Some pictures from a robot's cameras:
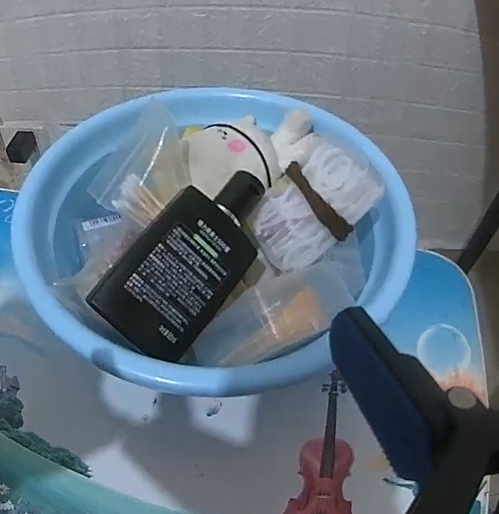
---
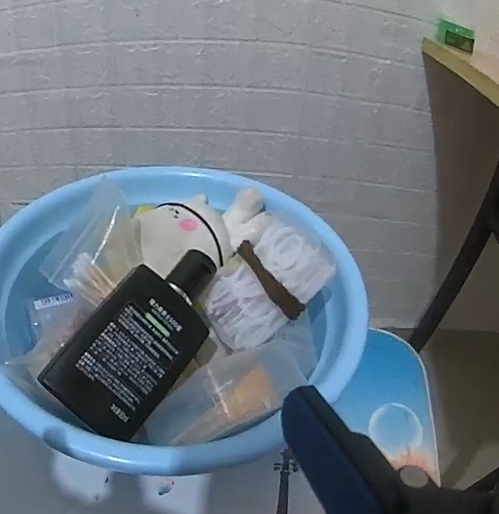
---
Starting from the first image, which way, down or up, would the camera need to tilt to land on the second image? up
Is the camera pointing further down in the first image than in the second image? yes
